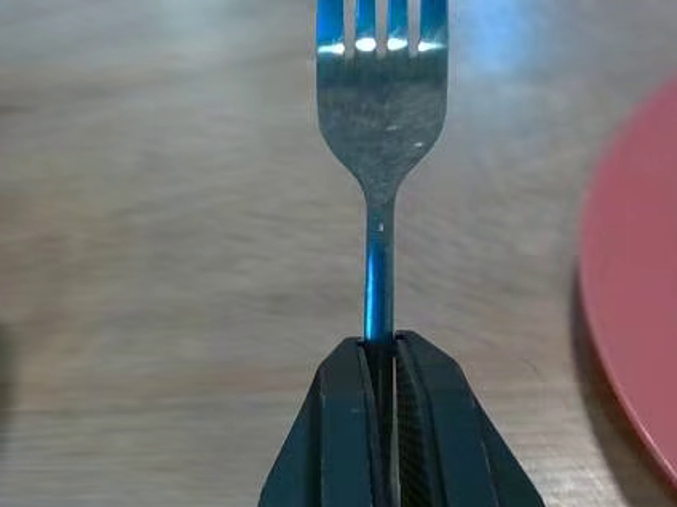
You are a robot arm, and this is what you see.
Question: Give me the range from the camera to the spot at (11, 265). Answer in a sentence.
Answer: Looking through the camera, the spot at (11, 265) is about 221 mm away.

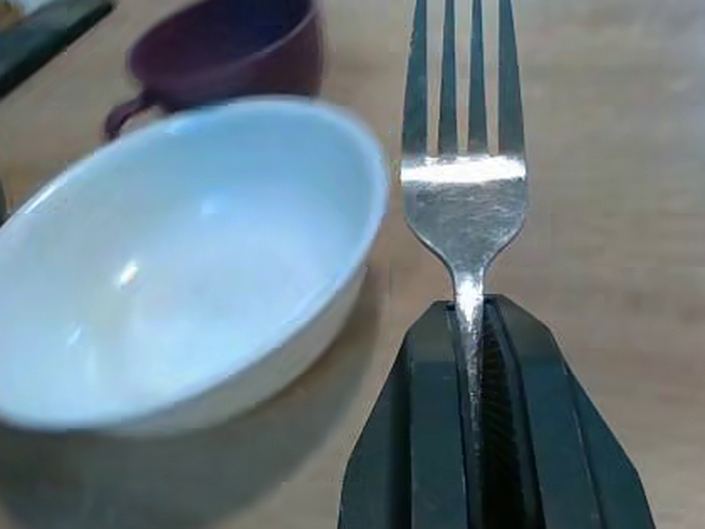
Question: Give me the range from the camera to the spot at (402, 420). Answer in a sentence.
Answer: Looking through the camera, the spot at (402, 420) is about 77 mm away.

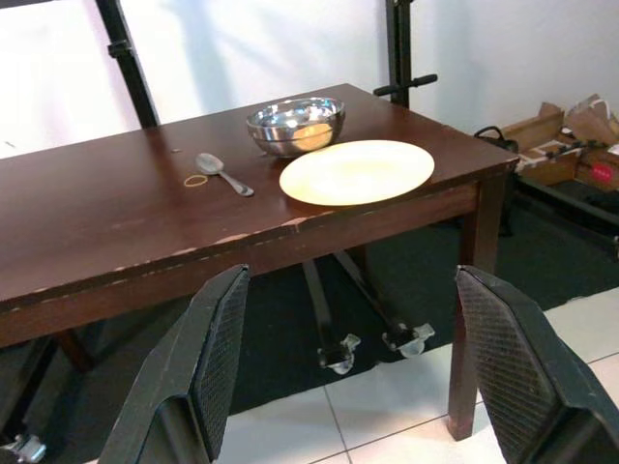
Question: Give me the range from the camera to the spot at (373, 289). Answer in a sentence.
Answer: Looking through the camera, the spot at (373, 289) is about 1107 mm away.

